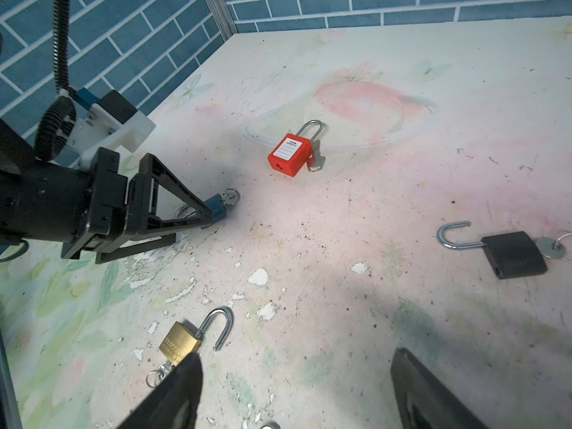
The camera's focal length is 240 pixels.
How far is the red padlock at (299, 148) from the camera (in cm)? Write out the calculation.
True span ~ 4.3 cm
Endpoints: (286, 135), (309, 157)
Span in pixels = sqrt((309 - 286)**2 + (157 - 135)**2) = 32 px
Distance from the camera = focal length * true span / span in pixels = 240 * 4.3 / 32 = 32.2 cm
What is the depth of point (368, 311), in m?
0.202
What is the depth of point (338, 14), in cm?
49.5
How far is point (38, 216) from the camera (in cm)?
17.1
